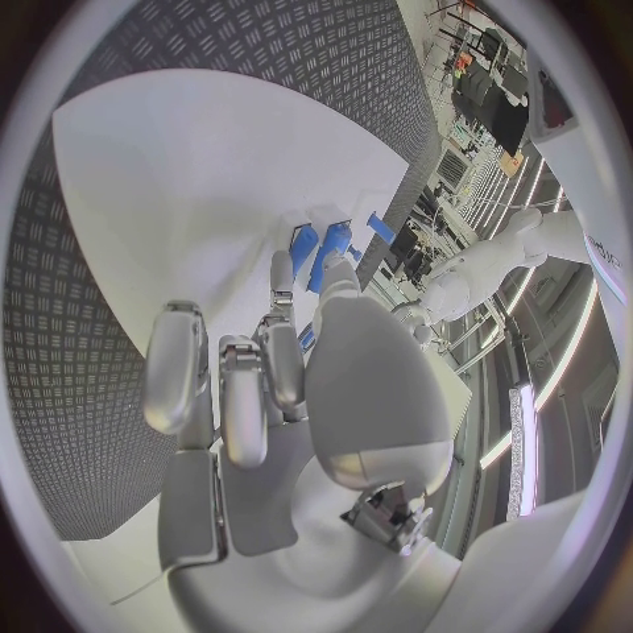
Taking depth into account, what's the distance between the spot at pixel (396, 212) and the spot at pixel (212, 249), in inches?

About 16.7in, straight-line.

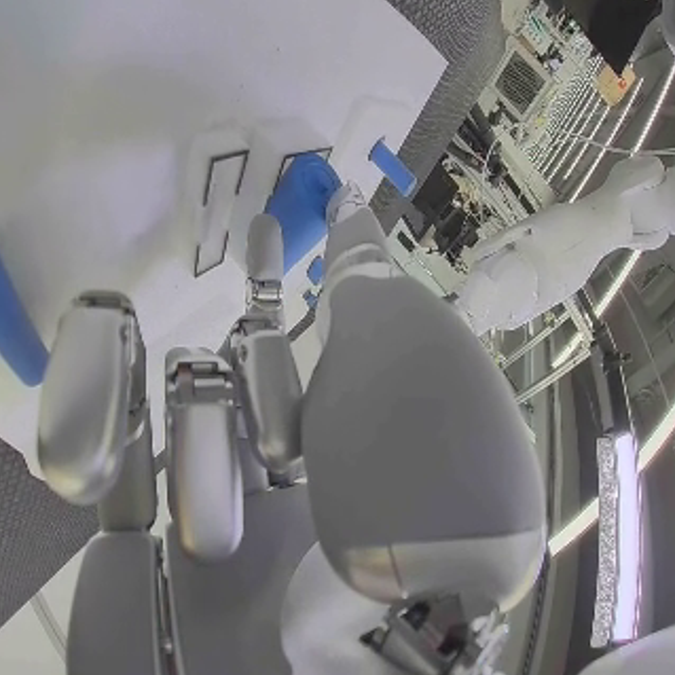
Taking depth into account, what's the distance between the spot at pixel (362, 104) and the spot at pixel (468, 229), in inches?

About 66.3in, straight-line.

